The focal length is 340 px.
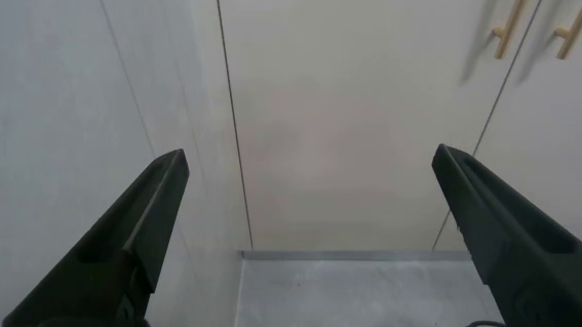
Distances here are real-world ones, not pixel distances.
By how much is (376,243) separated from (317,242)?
0.125m

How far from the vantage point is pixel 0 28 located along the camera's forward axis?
0.136 meters

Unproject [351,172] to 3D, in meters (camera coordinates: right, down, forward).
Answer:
(0.104, 0.016, 0.572)

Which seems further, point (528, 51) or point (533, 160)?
point (533, 160)

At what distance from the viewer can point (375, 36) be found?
16.69 inches

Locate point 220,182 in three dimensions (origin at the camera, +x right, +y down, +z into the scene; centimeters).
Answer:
(-11.3, 3.2, 53.2)

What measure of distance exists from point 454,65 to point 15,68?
466 millimetres

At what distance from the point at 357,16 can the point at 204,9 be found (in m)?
0.183

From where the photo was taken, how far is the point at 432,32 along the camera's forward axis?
1.384 ft

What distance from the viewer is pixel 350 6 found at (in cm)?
40.0

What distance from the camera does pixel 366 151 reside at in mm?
543

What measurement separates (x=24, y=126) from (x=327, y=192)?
19.52 inches

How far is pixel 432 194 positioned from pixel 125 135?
53.3 centimetres

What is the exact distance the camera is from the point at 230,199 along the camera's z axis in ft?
1.970

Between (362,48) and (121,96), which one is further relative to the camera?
(362,48)

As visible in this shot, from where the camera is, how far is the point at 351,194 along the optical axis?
60.5 cm

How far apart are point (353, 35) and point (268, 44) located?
10.8cm

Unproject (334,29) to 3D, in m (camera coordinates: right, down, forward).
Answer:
(0.054, -0.166, 0.417)

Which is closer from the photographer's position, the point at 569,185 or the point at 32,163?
the point at 32,163

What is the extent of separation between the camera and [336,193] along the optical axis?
1.984ft

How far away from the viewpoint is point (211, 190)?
0.483 metres

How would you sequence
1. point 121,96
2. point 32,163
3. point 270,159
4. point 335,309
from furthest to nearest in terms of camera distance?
1. point 335,309
2. point 270,159
3. point 121,96
4. point 32,163

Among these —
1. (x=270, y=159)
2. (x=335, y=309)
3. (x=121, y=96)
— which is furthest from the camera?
(x=335, y=309)
